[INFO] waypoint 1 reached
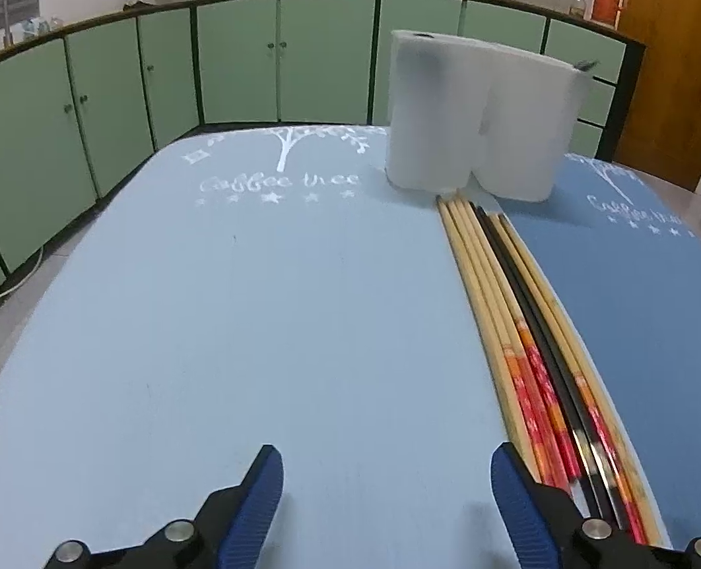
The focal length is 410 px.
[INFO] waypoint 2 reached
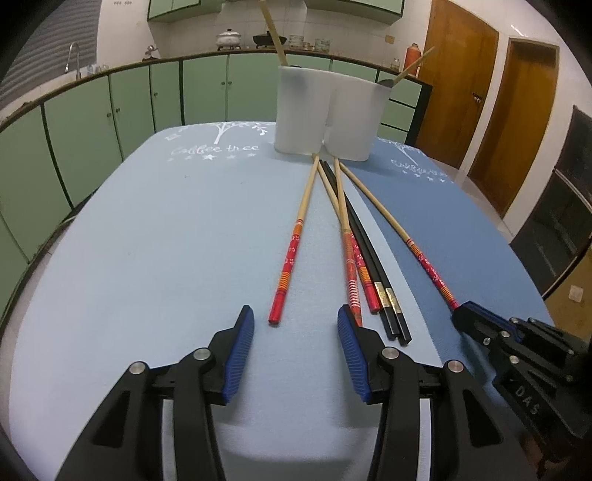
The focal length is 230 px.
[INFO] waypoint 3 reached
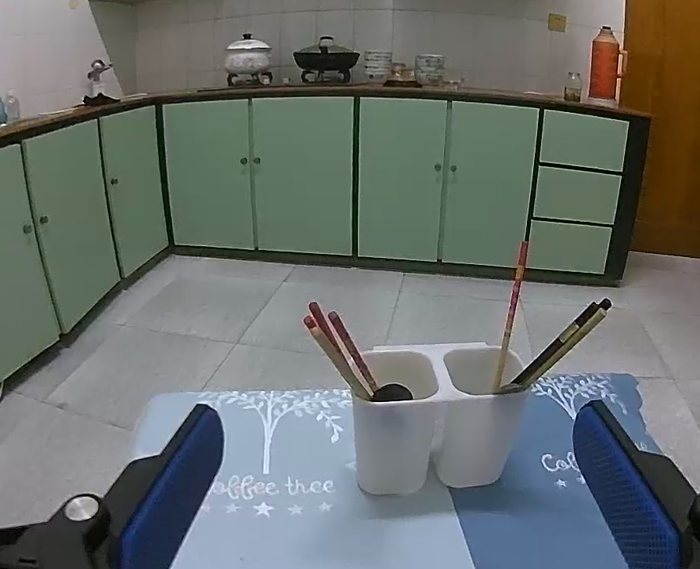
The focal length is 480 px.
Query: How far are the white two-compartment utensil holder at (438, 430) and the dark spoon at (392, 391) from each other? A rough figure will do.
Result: 6 cm.
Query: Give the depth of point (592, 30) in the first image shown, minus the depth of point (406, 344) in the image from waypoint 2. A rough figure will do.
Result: 116 cm.
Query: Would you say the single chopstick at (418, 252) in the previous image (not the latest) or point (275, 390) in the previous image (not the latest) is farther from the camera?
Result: The single chopstick at (418, 252) in the previous image (not the latest).
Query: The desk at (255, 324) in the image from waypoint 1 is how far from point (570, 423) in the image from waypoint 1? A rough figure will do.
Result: 15 cm.
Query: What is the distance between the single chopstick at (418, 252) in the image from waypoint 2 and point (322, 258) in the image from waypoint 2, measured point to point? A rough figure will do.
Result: 9 cm.
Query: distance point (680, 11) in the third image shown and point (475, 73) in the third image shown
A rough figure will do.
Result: 120 cm.
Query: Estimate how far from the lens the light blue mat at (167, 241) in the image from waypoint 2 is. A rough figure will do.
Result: 16 cm.
